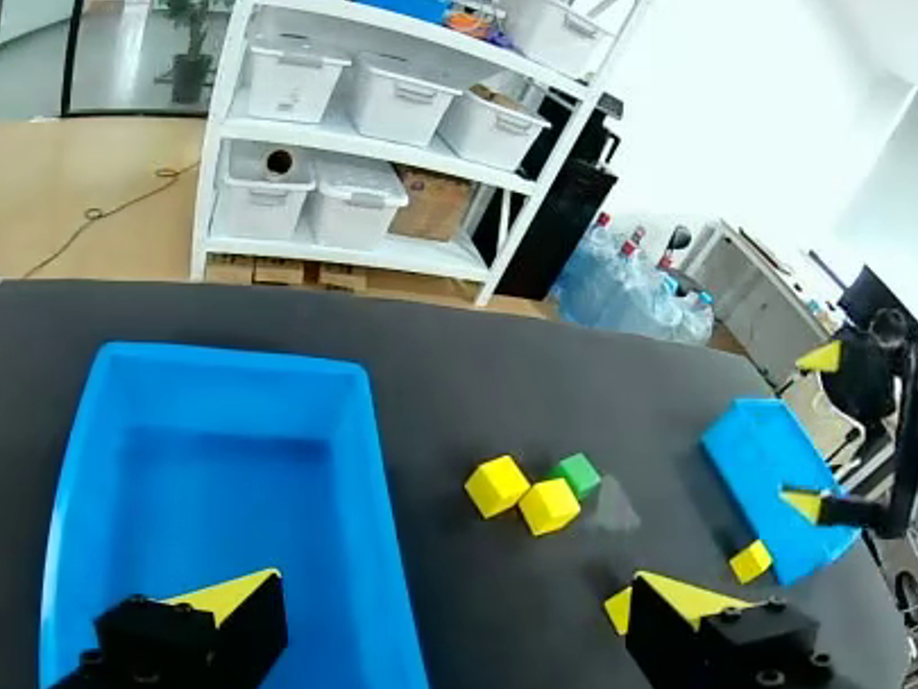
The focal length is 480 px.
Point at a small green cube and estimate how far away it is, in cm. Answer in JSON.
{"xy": [576, 468], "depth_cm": 37.8}
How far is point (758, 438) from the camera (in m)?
0.47
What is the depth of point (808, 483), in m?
0.52
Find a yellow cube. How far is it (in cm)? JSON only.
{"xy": [495, 486], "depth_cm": 33.3}
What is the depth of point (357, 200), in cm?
139.1
